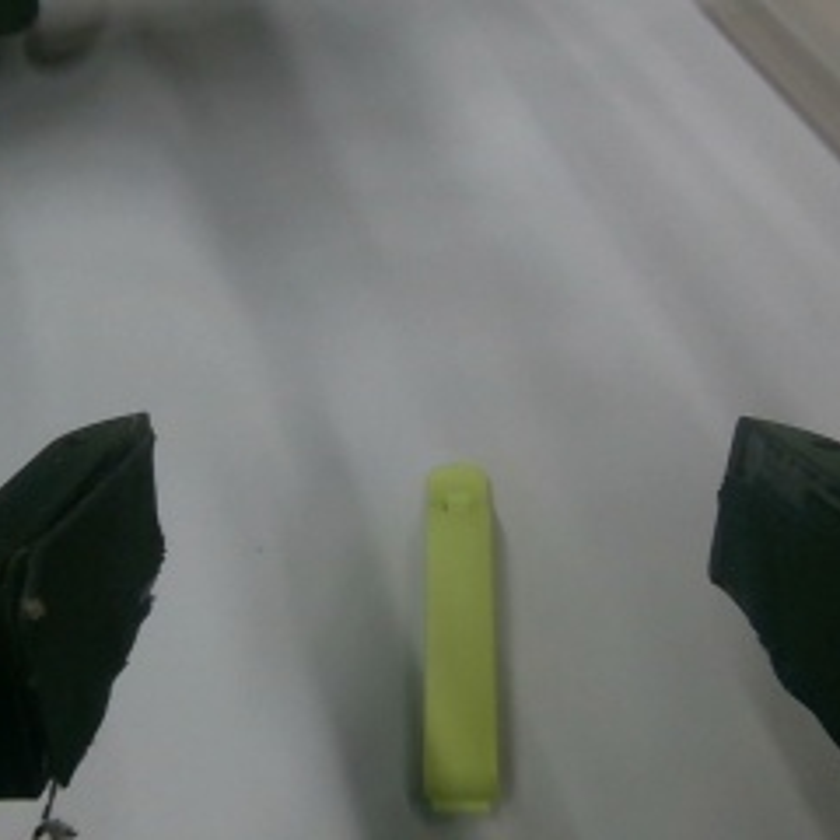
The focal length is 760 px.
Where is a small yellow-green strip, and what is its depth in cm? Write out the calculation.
Position in the image: (460, 638)
Edges: (425, 638), (498, 638)
Size in the image = 498 - 425 = 73 px
Real size: about 1.4 cm
Depth = focal length * real size / size in the image = 760 * 1.4 / 73 = 14.6 cm
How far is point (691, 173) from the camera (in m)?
0.201
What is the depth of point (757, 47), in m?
0.219
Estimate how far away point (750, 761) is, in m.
0.139
